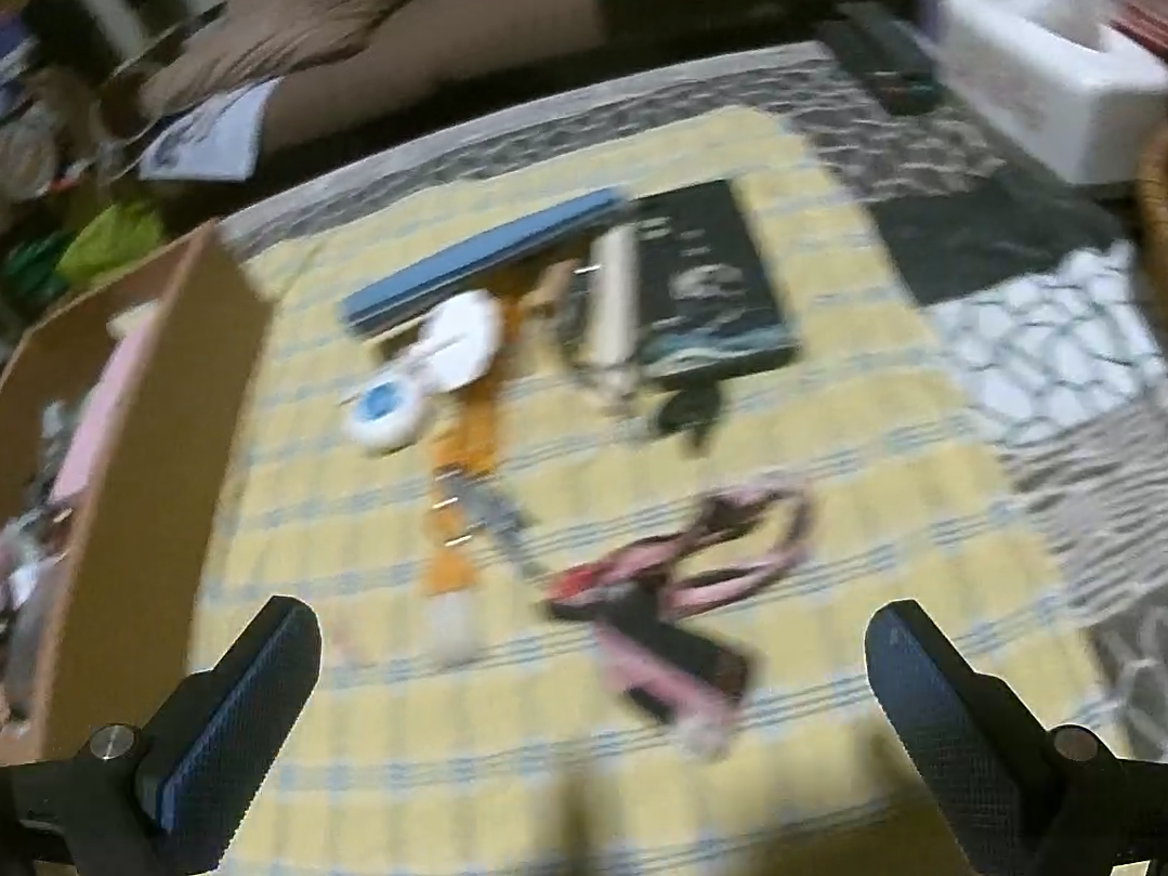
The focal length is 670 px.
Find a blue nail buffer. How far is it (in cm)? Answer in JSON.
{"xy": [419, 288], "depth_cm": 34.9}
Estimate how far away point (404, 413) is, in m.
0.328
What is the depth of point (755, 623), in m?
0.230
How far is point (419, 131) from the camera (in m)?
0.999
